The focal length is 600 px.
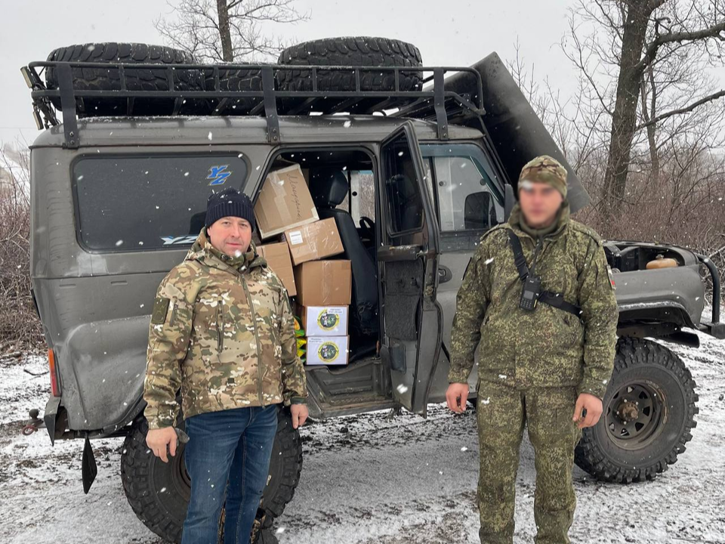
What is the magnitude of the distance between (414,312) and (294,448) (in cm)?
95

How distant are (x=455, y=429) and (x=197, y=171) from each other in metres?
2.84

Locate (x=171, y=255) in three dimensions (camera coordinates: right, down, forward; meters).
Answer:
(-0.99, -0.09, 3.10)

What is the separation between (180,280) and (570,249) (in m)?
1.57

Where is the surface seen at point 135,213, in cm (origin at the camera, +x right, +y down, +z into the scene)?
(-117, -30, 308)

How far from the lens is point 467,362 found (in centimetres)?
266

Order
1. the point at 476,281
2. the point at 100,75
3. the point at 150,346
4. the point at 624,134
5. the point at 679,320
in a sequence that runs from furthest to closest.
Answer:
1. the point at 624,134
2. the point at 679,320
3. the point at 100,75
4. the point at 476,281
5. the point at 150,346

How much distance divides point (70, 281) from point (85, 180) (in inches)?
20.2

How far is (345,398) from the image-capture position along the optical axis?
3498 millimetres

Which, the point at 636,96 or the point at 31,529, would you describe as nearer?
the point at 31,529

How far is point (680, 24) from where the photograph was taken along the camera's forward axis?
10.9m

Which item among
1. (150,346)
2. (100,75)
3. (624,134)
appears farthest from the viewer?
(624,134)

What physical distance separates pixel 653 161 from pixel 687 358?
6553 millimetres

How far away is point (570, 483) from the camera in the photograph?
2584 millimetres

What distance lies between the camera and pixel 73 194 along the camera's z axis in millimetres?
2973

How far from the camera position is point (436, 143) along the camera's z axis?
3.53m

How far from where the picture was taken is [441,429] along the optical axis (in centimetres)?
472

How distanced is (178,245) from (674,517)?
3.04 meters

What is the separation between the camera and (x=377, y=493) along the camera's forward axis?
11.9 feet

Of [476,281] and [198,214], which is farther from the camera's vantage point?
[198,214]

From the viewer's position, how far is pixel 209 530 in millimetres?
2383

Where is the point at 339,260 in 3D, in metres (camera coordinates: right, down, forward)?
(-0.14, -0.07, 3.55)

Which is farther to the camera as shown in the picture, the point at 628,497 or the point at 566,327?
the point at 628,497
